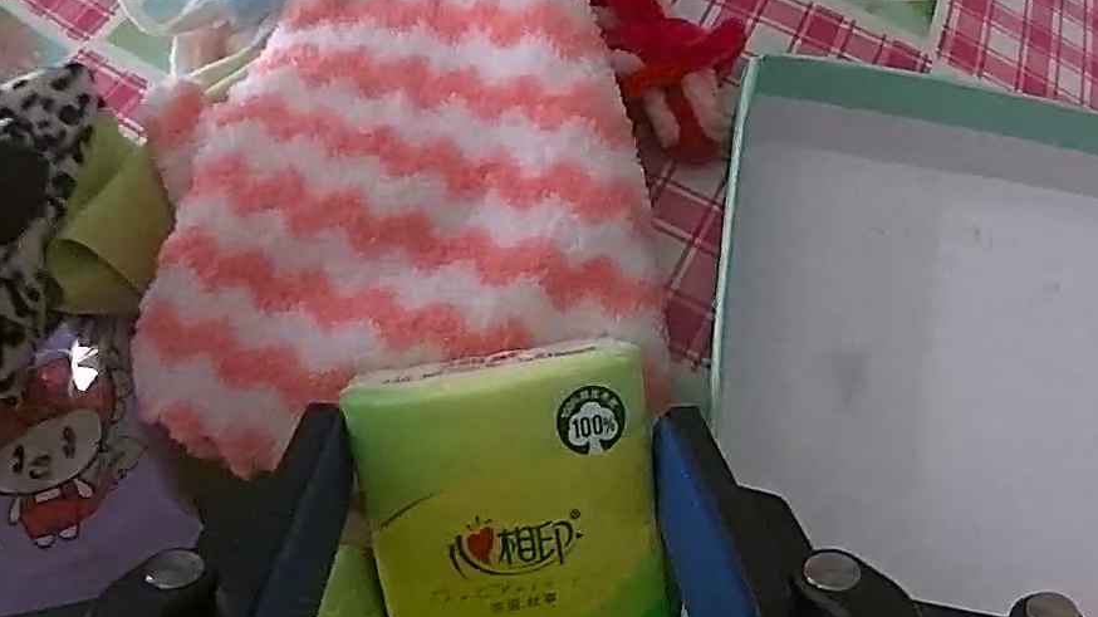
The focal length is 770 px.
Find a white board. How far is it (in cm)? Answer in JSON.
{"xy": [1006, 367], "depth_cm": 15.5}
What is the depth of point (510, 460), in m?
0.114
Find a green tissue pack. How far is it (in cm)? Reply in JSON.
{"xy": [511, 470], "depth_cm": 11.4}
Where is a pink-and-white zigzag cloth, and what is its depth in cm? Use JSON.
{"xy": [420, 180], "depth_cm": 15.6}
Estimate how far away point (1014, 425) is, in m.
0.148
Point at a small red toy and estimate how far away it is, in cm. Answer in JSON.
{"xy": [671, 67], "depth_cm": 18.2}
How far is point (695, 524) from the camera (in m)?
0.093
